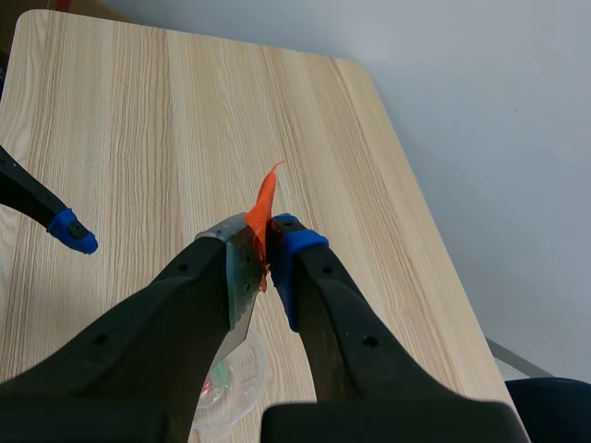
Query: Which is at a greater distance from the camera, point [254, 398] or point [279, 114]?
Result: point [279, 114]
Query: Which is at a greater distance from the camera, point [543, 83] or point [340, 218]?
Result: point [543, 83]
Query: Which is at a greater distance from the camera, point [462, 362] or point [343, 79]?
Result: point [343, 79]
Query: Need depth of point [128, 40] from the camera.
Result: 565 mm
Query: Now find how far point [343, 79] is from point [128, 40].
Result: 381 mm
Query: dist point [254, 398] to point [340, 218]?
Result: 292 mm
